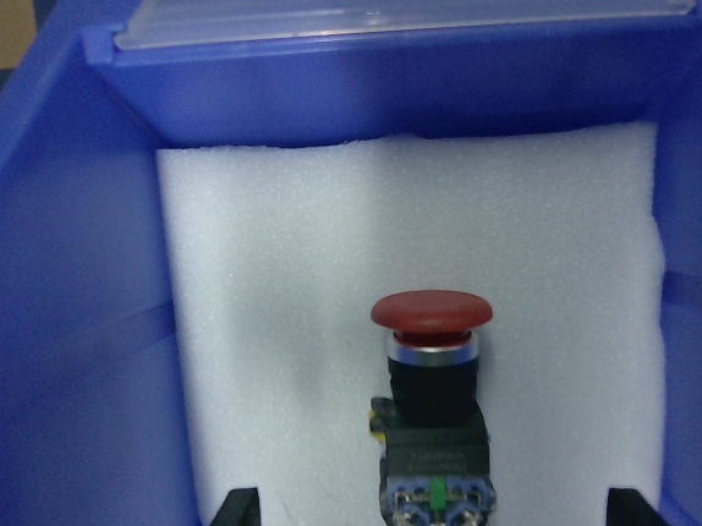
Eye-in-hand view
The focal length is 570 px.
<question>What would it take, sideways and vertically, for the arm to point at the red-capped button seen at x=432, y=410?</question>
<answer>0.1 cm to the left, 2.0 cm up.</answer>
